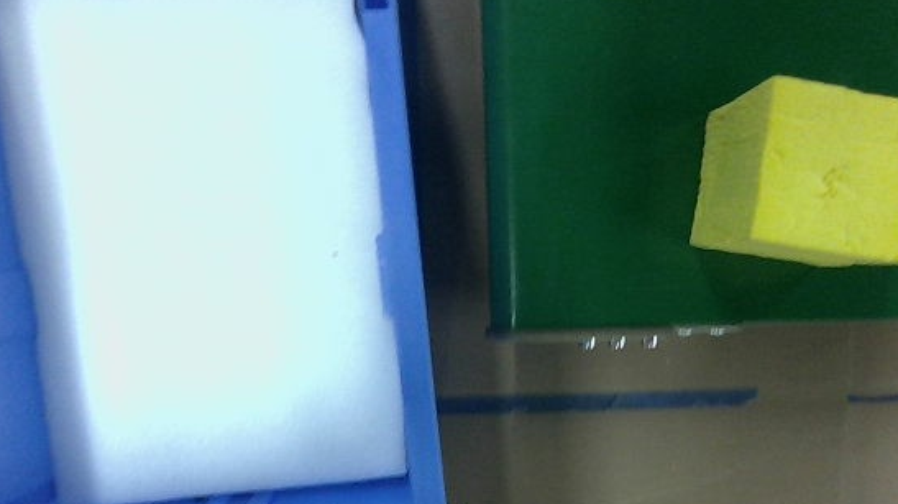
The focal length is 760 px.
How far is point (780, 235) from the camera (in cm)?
28.0
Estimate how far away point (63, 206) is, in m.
0.35
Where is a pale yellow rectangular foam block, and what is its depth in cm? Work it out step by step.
Location: (813, 164)
Endpoints: (798, 262), (825, 84)
Span in the image = √((825 − 798)² + (262 − 84)²) = 180 px
True span ≈ 6.6 cm
Depth = focal length × true span / span in the image = 760 × 6.6 / 180 = 27.9 cm
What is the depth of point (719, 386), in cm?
41.6
